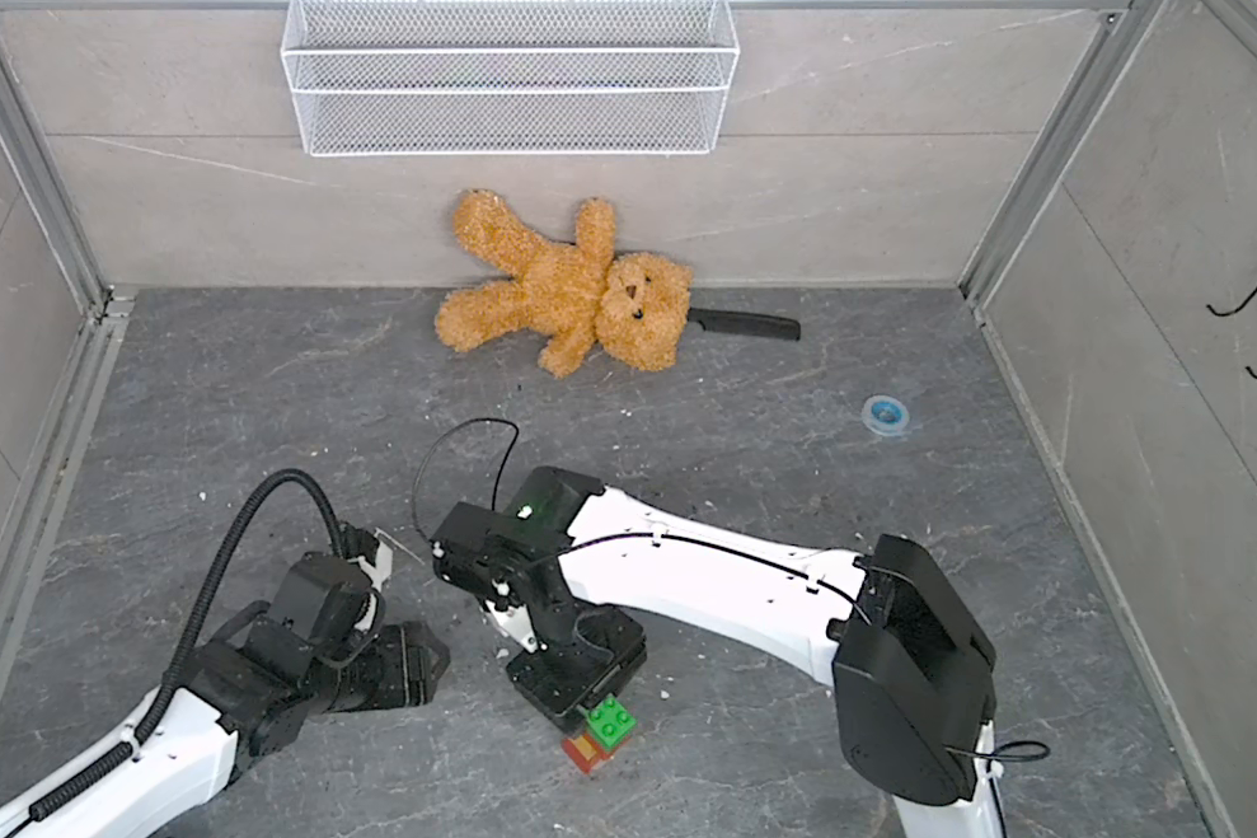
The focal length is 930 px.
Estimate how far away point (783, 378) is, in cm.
114.2
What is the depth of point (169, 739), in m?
0.562
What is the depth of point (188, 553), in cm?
98.5
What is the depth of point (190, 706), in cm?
58.2
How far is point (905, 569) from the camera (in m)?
0.507
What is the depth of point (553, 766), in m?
0.849
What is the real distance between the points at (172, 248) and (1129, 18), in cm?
112.6
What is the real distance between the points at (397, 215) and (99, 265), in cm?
41.6
